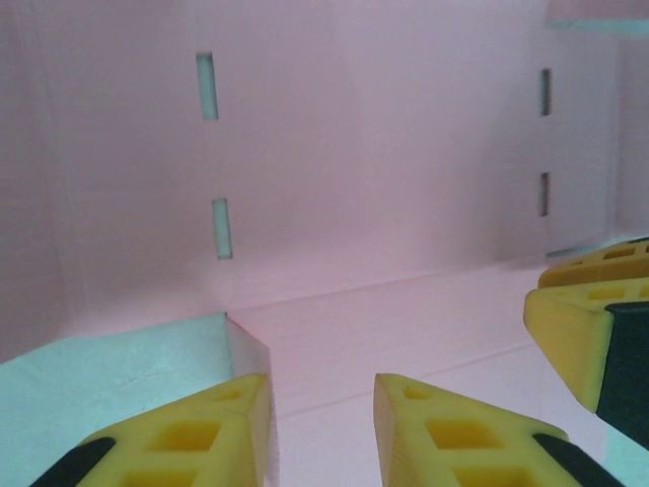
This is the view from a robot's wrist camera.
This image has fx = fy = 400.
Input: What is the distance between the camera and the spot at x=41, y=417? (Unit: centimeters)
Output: Along the camera's viewing axis, the spot at x=41, y=417 is 11.9 cm out.
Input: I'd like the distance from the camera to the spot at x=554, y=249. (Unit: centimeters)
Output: In camera coordinates, the spot at x=554, y=249 has a depth of 19.0 cm.
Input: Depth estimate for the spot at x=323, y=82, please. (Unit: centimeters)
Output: From where the picture was taken, the spot at x=323, y=82 is about 14.0 cm away.
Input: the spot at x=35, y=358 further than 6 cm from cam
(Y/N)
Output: Y
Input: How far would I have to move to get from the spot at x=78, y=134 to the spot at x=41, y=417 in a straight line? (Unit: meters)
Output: Measured point to point, the spot at x=78, y=134 and the spot at x=41, y=417 are 0.085 m apart.
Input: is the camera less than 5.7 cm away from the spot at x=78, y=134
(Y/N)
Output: N
